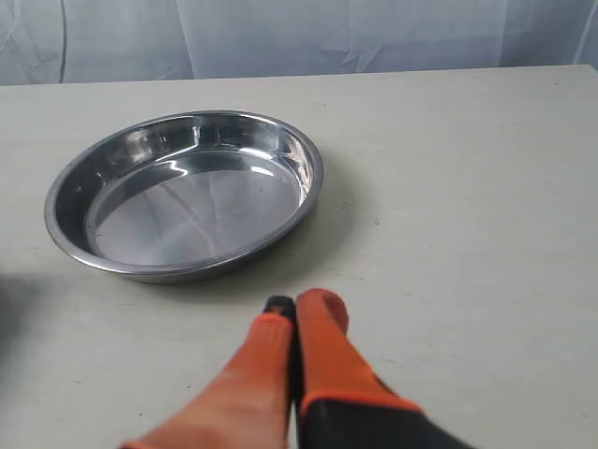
sideways move needed to align with the steel bowl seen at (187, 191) in cm? Roughly is fine.
=> 10cm to the left
Tool tip moves 19cm along its heading. Still short of the steel bowl afterwards? True or false?
=> True
